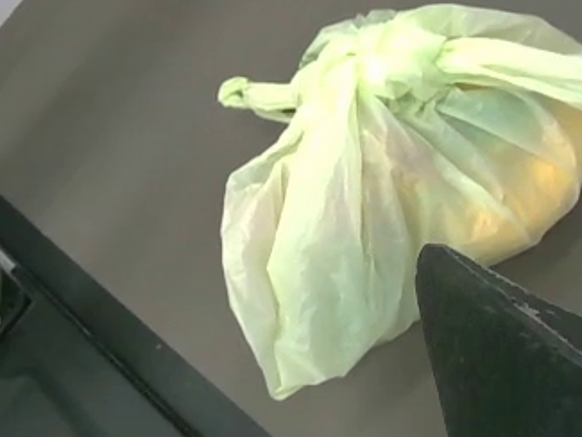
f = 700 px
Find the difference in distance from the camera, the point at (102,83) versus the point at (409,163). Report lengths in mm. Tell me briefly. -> My estimate is 305 mm.
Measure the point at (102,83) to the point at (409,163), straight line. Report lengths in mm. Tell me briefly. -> 413 mm or so.
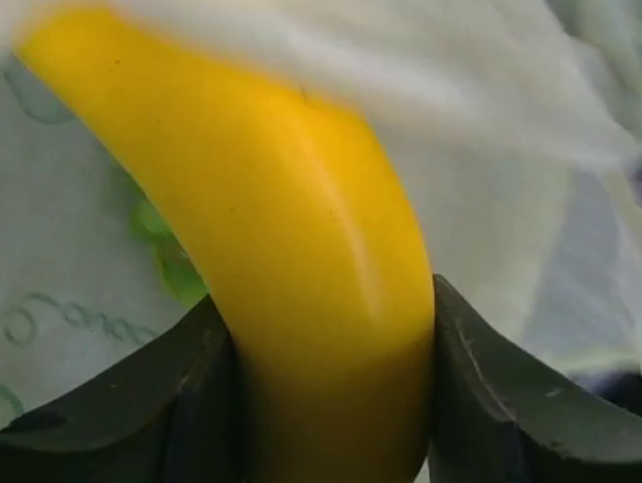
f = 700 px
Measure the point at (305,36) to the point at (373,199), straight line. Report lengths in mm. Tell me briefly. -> 28 mm or so.
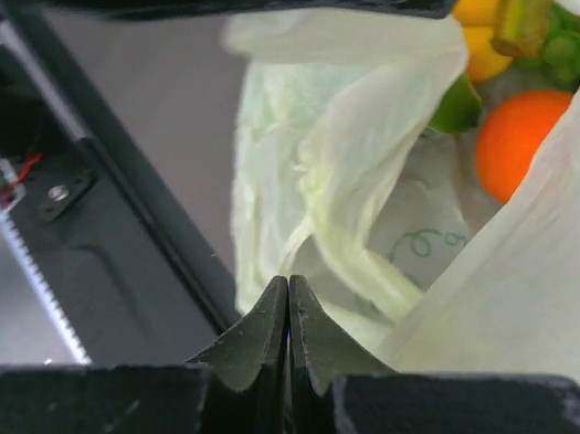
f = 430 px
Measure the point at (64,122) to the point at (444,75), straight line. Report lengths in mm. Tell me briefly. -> 386 mm or so.
